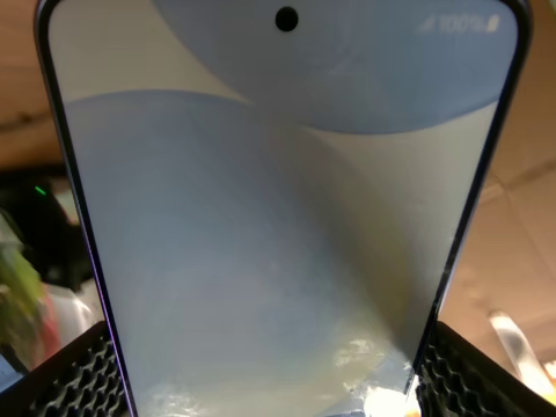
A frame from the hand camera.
Question: Could you estimate how far the surface at 494,124 is from the camera?
Answer: Relative to the camera, the surface at 494,124 sits at a depth of 6.4 cm.

Question: At what distance from the camera does the surface at 510,353 appear?
Answer: Seen from the camera, the surface at 510,353 lies at a depth of 89.2 cm.

Question: what is distance of the surface at 547,353 to the camera
Answer: In camera coordinates, the surface at 547,353 has a depth of 86.7 cm.

Question: Do you think the surface at 481,33 or the surface at 9,109 is closer to the camera?
Answer: Between the surface at 481,33 and the surface at 9,109, the lens is nearest to the surface at 481,33.

Question: What is the distance between the camera and the surface at 495,111?
Answer: From the look of it, the surface at 495,111 is 6.3 cm from the camera.

Question: How far is the surface at 238,214 from me, looking through this camera?
Answer: The surface at 238,214 is at a depth of 6.9 cm.

